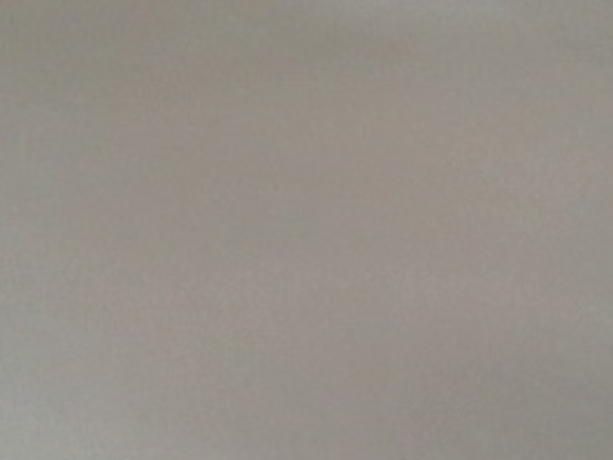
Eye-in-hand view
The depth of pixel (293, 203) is 0.44 metres.
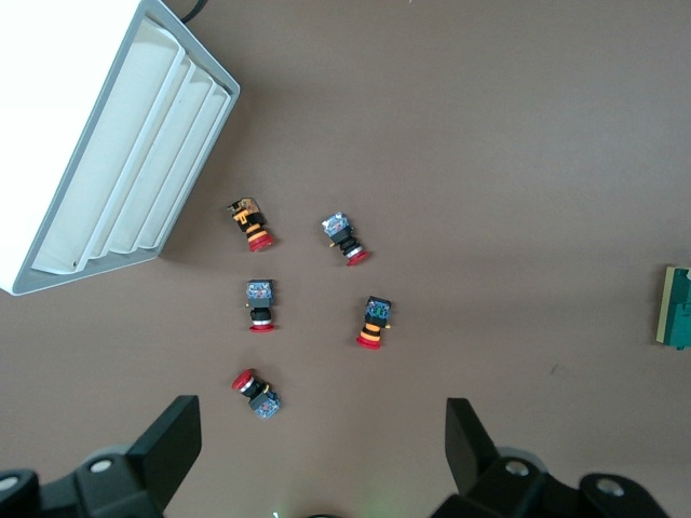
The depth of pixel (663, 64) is 0.61 metres.
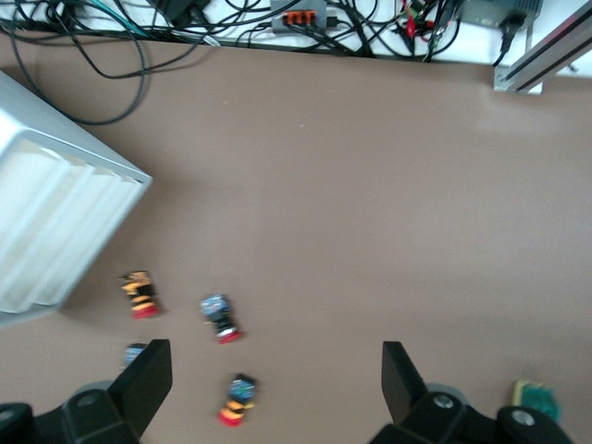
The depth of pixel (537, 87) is 0.60 metres.
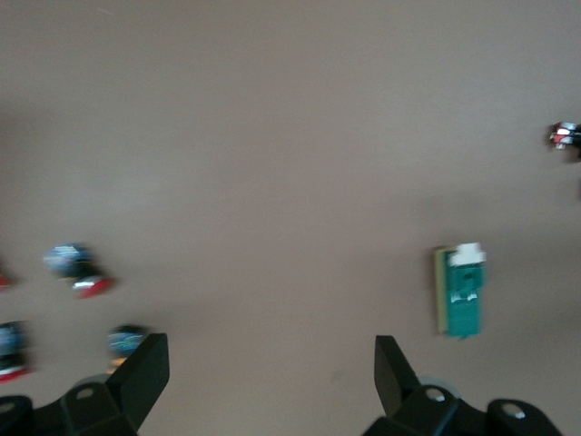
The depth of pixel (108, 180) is 0.48 metres.
